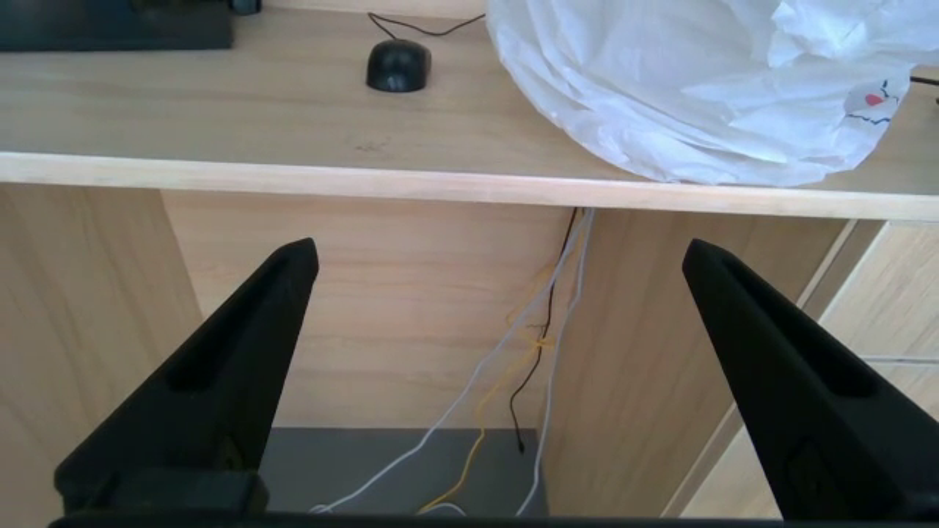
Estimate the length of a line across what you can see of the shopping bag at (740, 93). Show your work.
True span ≈ 21.6 cm
Edge pixels: (524, 93), (904, 93)
Span in pixels = 904 - 524 = 380 px
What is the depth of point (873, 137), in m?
0.27
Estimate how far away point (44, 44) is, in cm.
42.7
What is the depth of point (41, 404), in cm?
55.0
